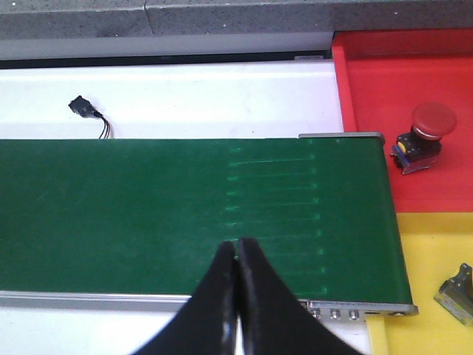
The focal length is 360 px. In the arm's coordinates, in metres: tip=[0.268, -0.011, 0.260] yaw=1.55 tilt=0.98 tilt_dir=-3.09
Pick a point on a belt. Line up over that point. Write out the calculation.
Belt: pixel (111, 208)
Where the gripper would land: (268, 352)
Offset right in the picture: about -0.128 m
Offset up in the picture: about 0.118 m
Picture right, in the arm's axes = (cos(yaw), sin(yaw)) = (cos(1.55), sin(1.55)) = (0.021, 1.000)
Picture up, in the arm's axes = (-sin(yaw), cos(yaw)) = (-1.000, 0.021)
Move = offset right * picture right + offset up * picture up = -0.128 * (0.021, 1.000) + 0.118 * (-1.000, 0.021) = (-0.121, -0.126) m
New position = tip + move = (0.268, -0.011) + (-0.121, -0.126) = (0.147, -0.137) m
Length of the move = sqrt((-0.121)^2 + (-0.126)^2) = 0.175 m
Lined up before moving (within 0.02 m)? 0.175 >= 0.02, so no
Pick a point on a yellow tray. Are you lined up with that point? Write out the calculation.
Yellow tray: pixel (421, 296)
Where the gripper would land: (268, 352)
Offset right in the picture: about 0.134 m
Offset up in the picture: about 0.048 m
Picture right, in the arm's axes = (cos(yaw), sin(yaw)) = (cos(1.55), sin(1.55)) = (0.021, 1.000)
Picture up, in the arm's axes = (-sin(yaw), cos(yaw)) = (-1.000, 0.021)
Move = offset right * picture right + offset up * picture up = 0.134 * (0.021, 1.000) + 0.048 * (-1.000, 0.021) = (-0.045, 0.135) m
New position = tip + move = (0.268, -0.011) + (-0.045, 0.135) = (0.223, 0.124) m
Length of the move = sqrt((-0.045)^2 + 0.135^2) = 0.142 m
Lined up (within 0.02 m)? 0.142 >= 0.02, so no
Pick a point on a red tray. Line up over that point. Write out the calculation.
Red tray: pixel (369, 82)
Where the gripper would land: (268, 352)
Offset right in the picture: about 0.145 m
Offset up in the picture: about 0.301 m
Picture right, in the arm's axes = (cos(yaw), sin(yaw)) = (cos(1.55), sin(1.55)) = (0.021, 1.000)
Picture up, in the arm's axes = (-sin(yaw), cos(yaw)) = (-1.000, 0.021)
Move = offset right * picture right + offset up * picture up = 0.145 * (0.021, 1.000) + 0.301 * (-1.000, 0.021) = (-0.298, 0.151) m
New position = tip + move = (0.268, -0.011) + (-0.298, 0.151) = (-0.030, 0.140) m
Length of the move = sqrt((-0.298)^2 + 0.151^2) = 0.334 m
Lined up before moving (within 0.02 m)? 0.334 >= 0.02, so no
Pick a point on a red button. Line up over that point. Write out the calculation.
Red button: pixel (425, 133)
Where the gripper would land: (268, 352)
Offset right in the picture: about 0.154 m
Offset up in the picture: about 0.170 m
Picture right, in the arm's axes = (cos(yaw), sin(yaw)) = (cos(1.55), sin(1.55)) = (0.021, 1.000)
Picture up, in the arm's axes = (-sin(yaw), cos(yaw)) = (-1.000, 0.021)
Move = offset right * picture right + offset up * picture up = 0.154 * (0.021, 1.000) + 0.170 * (-1.000, 0.021) = (-0.167, 0.158) m
New position = tip + move = (0.268, -0.011) + (-0.167, 0.158) = (0.101, 0.147) m
Length of the move = sqrt((-0.167)^2 + 0.158^2) = 0.230 m
Lined up before moving (within 0.02 m)? 0.230 >= 0.02, so no
